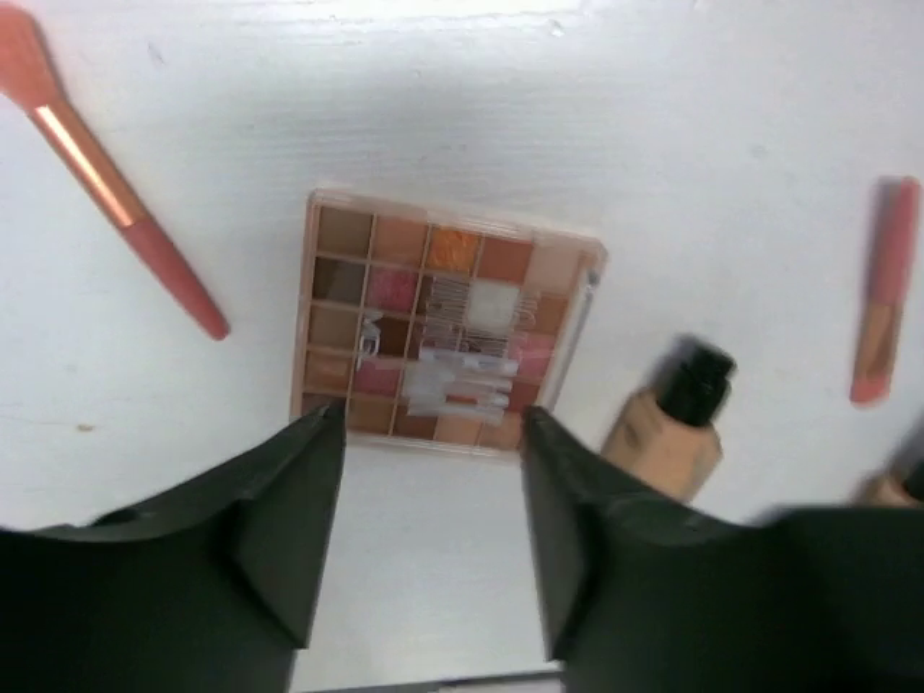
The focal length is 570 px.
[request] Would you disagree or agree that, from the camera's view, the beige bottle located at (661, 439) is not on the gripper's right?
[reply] disagree
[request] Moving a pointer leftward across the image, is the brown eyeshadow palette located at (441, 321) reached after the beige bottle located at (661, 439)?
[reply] yes
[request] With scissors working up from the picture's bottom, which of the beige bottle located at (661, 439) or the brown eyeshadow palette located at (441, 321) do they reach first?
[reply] the beige bottle
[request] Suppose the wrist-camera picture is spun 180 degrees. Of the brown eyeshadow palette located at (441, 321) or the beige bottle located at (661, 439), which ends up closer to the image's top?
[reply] the beige bottle
